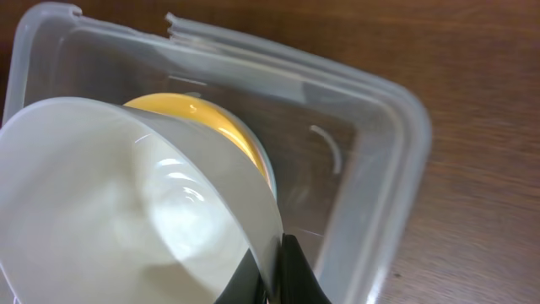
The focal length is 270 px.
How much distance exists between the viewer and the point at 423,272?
0.626 ft

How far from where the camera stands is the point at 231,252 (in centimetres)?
14.0

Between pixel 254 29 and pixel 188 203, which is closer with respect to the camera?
pixel 188 203

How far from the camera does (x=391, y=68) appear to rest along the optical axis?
0.187 meters

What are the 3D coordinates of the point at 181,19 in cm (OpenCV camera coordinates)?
(-6.8, -10.5, 21.7)

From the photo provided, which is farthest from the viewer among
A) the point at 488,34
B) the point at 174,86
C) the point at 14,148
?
the point at 174,86

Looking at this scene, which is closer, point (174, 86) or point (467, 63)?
point (467, 63)

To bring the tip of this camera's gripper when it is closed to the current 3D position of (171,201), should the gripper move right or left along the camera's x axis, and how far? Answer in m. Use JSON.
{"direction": "left", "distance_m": 0.050}

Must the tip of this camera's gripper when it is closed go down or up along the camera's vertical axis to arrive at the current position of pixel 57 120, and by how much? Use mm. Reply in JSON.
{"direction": "up", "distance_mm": 47}

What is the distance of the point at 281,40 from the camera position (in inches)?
7.93

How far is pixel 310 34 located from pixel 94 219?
177 mm

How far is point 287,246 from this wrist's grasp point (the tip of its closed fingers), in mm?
16

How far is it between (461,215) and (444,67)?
100 mm

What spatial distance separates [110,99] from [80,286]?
0.160m

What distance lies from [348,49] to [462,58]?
0.073m

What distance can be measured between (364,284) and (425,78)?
0.152 metres

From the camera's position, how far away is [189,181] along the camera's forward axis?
0.460 ft

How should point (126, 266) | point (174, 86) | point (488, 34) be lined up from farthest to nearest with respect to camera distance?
point (174, 86) → point (488, 34) → point (126, 266)

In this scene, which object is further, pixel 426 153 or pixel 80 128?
pixel 426 153

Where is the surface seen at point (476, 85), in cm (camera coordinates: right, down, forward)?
(13.6, -4.3, 17.7)

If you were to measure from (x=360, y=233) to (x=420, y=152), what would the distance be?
2.78 inches

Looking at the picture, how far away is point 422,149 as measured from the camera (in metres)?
0.186

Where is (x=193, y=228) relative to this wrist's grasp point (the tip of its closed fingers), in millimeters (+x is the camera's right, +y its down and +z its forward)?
(-38, 6, 48)

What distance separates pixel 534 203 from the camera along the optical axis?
0.175 metres

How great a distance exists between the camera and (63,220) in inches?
5.03

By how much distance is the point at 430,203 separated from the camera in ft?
0.615

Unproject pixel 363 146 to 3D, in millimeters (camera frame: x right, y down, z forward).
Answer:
(68, -3, 194)
